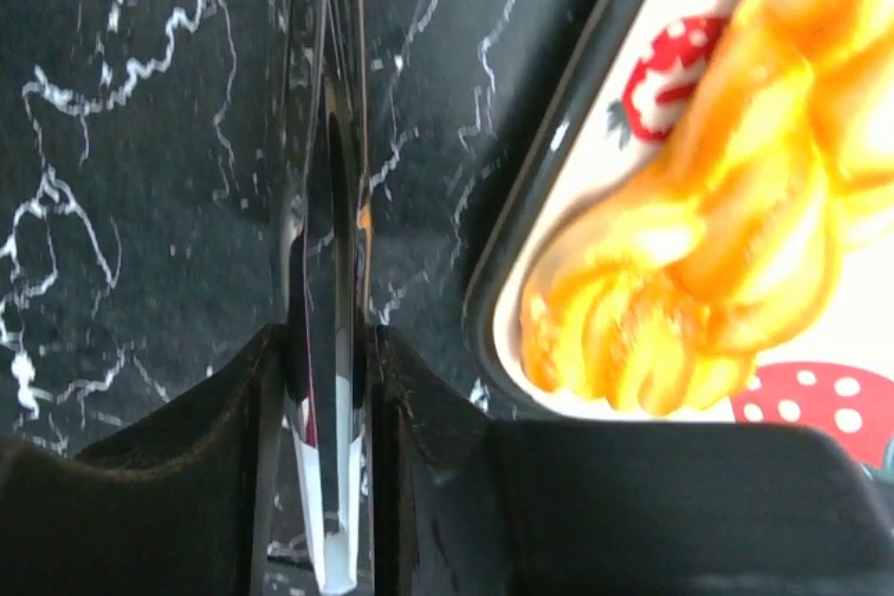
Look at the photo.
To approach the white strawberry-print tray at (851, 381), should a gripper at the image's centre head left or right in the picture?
right
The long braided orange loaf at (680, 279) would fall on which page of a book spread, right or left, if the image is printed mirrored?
left
